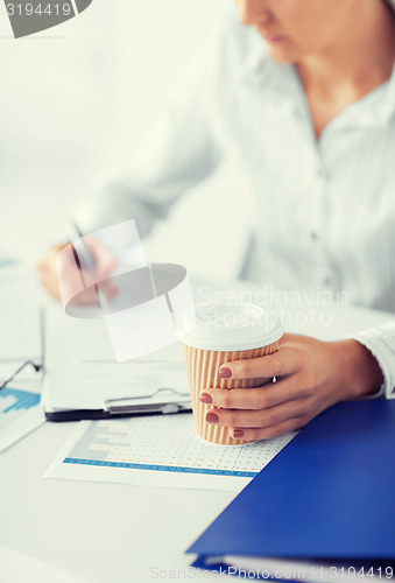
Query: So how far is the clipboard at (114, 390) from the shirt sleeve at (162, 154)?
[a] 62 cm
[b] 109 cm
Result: [a]
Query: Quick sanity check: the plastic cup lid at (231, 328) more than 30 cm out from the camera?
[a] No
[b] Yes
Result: [b]
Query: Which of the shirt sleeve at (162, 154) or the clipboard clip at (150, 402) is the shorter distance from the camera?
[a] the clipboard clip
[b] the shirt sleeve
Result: [a]
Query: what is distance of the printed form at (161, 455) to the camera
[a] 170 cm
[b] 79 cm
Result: [b]
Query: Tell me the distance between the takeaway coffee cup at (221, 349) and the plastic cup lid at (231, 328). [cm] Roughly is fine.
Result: 2 cm
